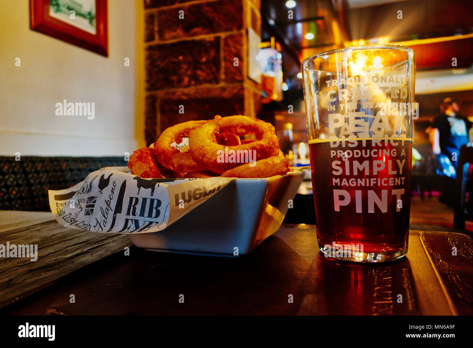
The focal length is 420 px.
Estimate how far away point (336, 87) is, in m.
0.294
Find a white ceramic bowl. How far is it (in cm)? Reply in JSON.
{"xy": [229, 219], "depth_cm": 29.6}
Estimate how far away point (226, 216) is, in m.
0.295
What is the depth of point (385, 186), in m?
0.288
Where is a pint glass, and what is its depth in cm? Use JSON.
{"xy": [360, 149], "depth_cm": 28.8}
